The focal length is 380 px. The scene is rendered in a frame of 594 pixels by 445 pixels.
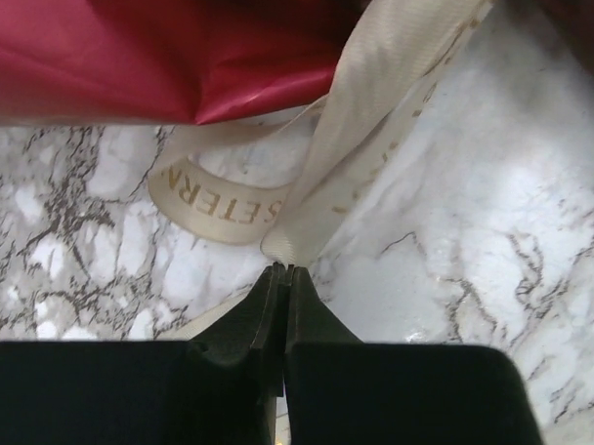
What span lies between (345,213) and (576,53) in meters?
0.09

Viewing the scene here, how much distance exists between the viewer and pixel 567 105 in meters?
0.13

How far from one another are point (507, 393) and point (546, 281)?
0.13 meters

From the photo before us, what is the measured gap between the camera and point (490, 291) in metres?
0.14

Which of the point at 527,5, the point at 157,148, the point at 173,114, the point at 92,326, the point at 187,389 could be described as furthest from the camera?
the point at 92,326

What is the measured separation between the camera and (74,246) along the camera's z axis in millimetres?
165

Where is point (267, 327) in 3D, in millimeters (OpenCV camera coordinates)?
(-7, 23, 85)

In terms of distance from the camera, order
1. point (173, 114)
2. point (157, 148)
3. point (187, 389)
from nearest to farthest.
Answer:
1. point (187, 389)
2. point (173, 114)
3. point (157, 148)

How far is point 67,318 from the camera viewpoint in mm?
173

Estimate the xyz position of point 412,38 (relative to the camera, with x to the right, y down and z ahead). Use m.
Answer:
(0.027, -0.043, 0.089)

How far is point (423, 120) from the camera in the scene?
13.5 cm

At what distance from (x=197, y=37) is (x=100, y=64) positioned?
0.071ft

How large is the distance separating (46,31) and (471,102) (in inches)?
4.84

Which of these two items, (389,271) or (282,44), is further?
(389,271)

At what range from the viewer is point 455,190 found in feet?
0.45

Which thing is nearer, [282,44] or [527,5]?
[282,44]

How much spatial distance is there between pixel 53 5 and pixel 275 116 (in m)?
0.08

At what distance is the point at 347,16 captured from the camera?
0.12 m

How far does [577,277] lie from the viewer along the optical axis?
13.8 centimetres

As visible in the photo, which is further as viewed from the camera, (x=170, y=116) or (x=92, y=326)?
(x=92, y=326)

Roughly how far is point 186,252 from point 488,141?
0.12 m

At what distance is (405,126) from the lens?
0.436 feet

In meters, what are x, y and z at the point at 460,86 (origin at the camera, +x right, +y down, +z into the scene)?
(0.057, -0.047, 0.131)
